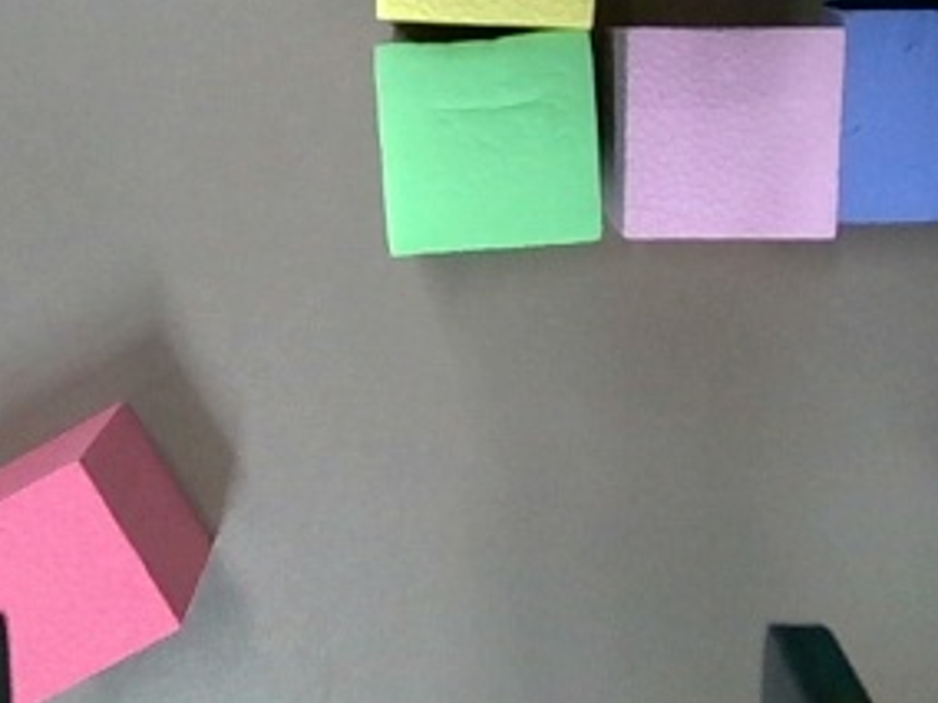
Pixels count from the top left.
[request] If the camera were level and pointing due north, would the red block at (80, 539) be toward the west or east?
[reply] west
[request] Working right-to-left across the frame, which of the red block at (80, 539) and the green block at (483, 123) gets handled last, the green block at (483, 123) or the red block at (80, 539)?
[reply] the red block
